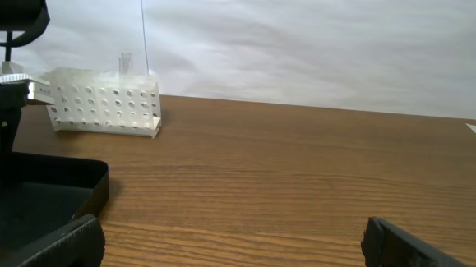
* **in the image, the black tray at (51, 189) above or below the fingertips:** Above.
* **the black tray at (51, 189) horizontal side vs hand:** Left.
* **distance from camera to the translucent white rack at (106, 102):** 440 mm.
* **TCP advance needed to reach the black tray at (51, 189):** 201 mm.
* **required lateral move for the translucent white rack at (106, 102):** Left.
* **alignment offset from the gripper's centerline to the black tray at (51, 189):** Left: 236 mm; down: 133 mm.
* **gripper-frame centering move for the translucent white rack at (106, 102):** Left: 213 mm; down: 65 mm.
